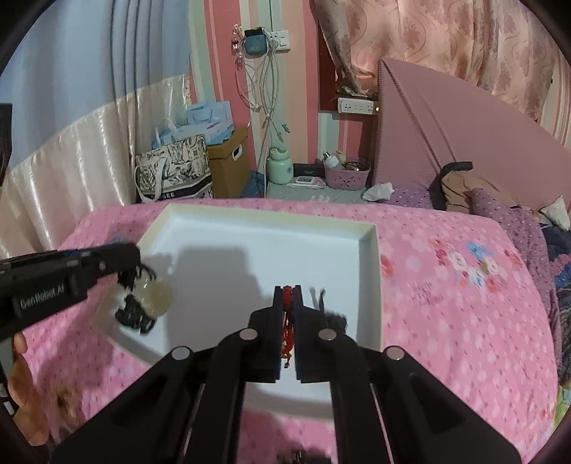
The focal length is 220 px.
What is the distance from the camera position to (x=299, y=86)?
72.8cm

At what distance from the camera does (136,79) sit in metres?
0.413

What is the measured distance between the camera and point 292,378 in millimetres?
180

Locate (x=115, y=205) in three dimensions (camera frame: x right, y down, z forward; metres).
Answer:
(-0.460, -0.079, 0.460)

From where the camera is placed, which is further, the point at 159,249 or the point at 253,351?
the point at 159,249

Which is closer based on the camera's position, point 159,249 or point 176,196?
point 159,249

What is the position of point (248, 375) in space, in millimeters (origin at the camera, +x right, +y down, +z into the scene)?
(-13, 50, 66)

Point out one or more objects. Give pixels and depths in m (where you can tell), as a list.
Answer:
- pale round pendant (155, 296)
- cardboard box (228, 161): 0.761 m
- pink bedspread (446, 303): 0.207 m
- patterned tote bag (175, 171): 0.575 m
- green bottle (280, 166): 0.896 m
- red beaded string (287, 321)

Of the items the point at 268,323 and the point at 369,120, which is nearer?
the point at 268,323

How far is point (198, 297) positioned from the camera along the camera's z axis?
24.6 centimetres

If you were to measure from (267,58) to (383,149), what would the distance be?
57.4 cm

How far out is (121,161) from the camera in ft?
1.408

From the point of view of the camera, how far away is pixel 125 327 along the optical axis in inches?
8.32

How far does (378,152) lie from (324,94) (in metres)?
0.315

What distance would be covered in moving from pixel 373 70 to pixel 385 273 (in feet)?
2.822

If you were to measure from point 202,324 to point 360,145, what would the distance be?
928mm

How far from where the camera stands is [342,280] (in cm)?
25.6

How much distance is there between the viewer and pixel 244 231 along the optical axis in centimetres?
32.1
